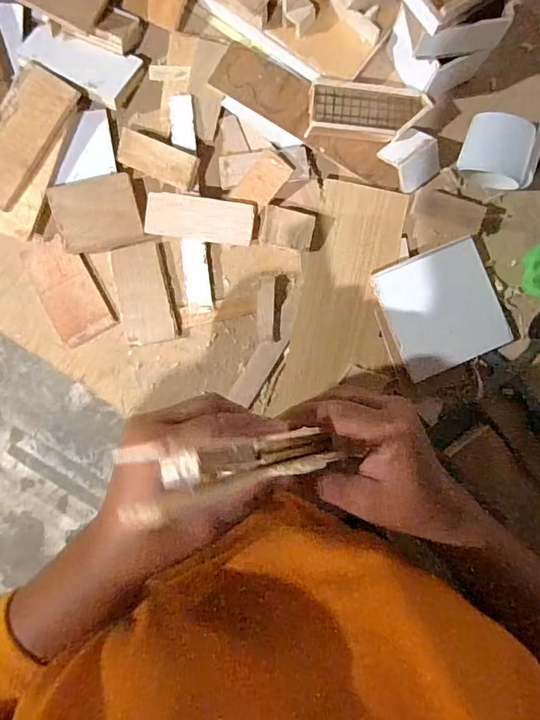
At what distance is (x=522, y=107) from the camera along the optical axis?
41.5 cm

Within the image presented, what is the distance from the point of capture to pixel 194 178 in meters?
0.409

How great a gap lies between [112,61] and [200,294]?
230 mm

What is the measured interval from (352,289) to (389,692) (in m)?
0.286

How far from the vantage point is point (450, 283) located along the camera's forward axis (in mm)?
417

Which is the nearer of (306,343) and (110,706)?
(110,706)

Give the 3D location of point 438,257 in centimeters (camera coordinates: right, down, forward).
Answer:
(15.1, -9.4, 41.4)

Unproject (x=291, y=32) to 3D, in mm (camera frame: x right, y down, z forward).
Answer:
(20, -300, 401)

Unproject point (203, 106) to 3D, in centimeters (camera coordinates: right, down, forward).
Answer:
(-6.2, -23.6, 41.3)

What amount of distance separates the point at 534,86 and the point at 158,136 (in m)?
0.362

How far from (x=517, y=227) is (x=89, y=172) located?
40.1 cm

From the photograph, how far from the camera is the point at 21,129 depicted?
40.6 cm

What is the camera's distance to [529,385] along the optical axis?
16.97 inches

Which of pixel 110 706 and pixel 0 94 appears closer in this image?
pixel 110 706

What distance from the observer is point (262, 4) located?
14.68 inches

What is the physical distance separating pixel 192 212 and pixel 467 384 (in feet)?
0.955

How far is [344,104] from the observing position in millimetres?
397

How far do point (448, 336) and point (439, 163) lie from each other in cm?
16.3

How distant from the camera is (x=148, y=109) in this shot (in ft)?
1.396

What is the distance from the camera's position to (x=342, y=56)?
16.05 inches
